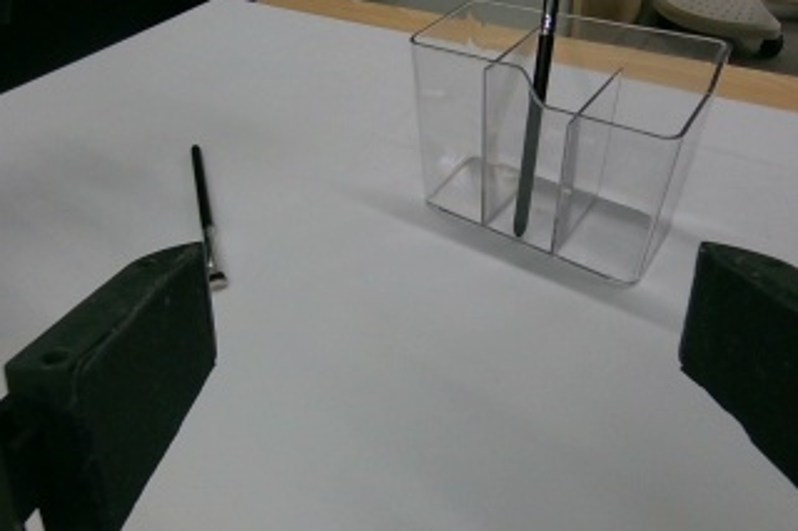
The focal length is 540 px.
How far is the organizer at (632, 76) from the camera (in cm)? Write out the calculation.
Physical size ≈ 11.2 cm
Opposite edges: (505, 233), (579, 18)
Apparent size = √((579 − 505)² + (233 − 18)²) = 227 px
Distance = focal length × physical size / apparent size = 540 × 11.2 / 227 = 26.6 cm
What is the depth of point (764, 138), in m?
0.34
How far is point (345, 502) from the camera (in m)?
0.20
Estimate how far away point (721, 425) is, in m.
0.21
